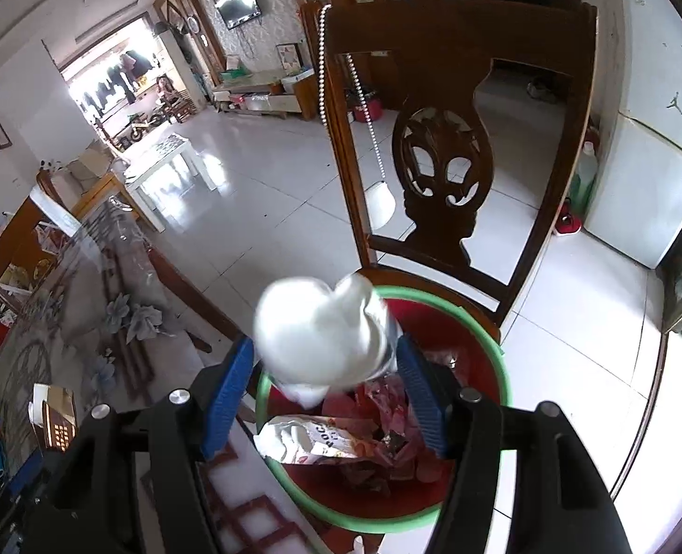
Input: Estimate how far from the lens point column 258, row 182 is. [cm] Reply in plain English.
Output: About 178.5 cm.
Input: I'd like the distance from the camera to the carved wooden chair near column 445, row 158. [cm] Reply in plain English.
Output: Maybe 37.2 cm.
